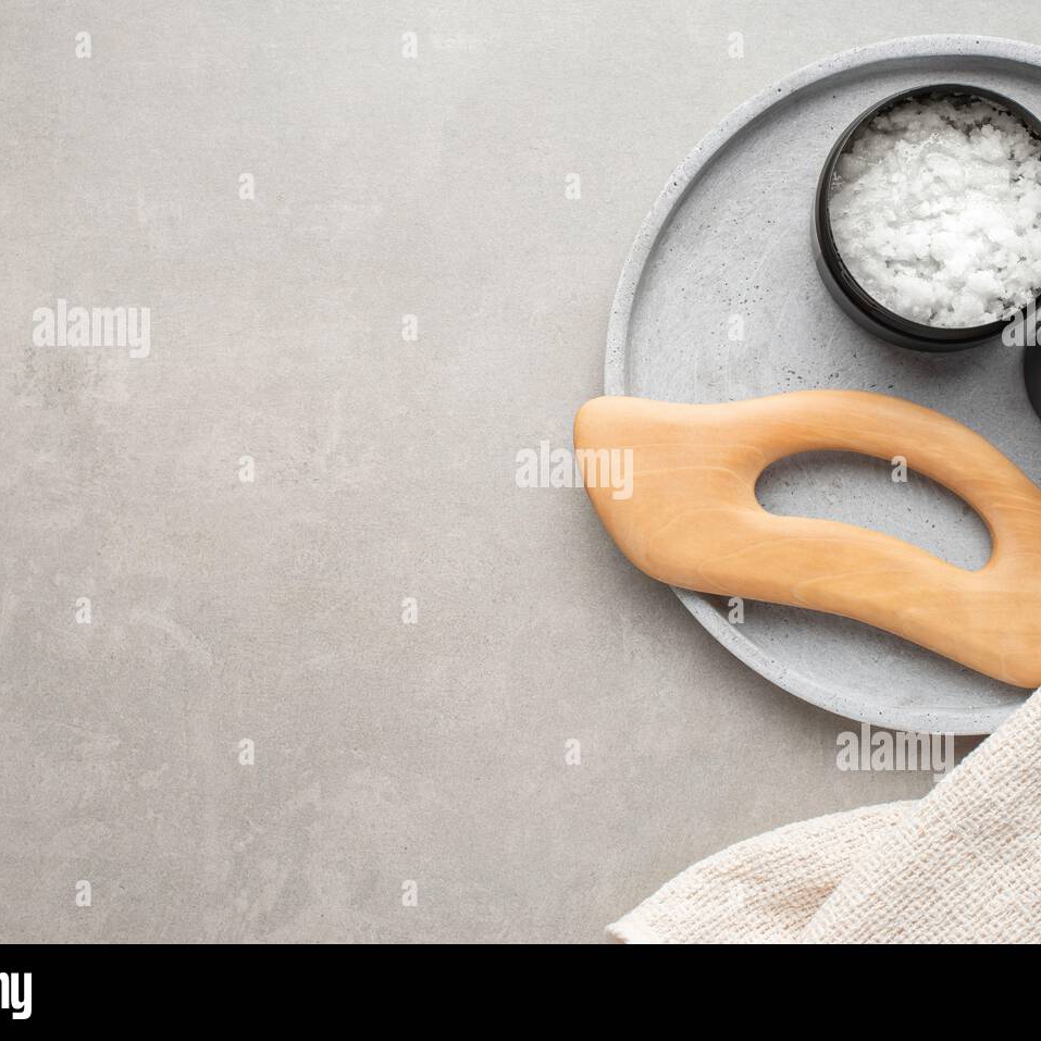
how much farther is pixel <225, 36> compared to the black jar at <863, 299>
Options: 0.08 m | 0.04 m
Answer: 0.08 m
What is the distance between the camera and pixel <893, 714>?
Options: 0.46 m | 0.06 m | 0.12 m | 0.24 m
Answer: 0.46 m
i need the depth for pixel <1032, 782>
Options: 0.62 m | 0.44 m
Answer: 0.44 m
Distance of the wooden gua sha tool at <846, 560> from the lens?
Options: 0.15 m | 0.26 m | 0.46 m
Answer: 0.46 m
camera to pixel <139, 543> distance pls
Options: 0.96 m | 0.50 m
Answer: 0.50 m
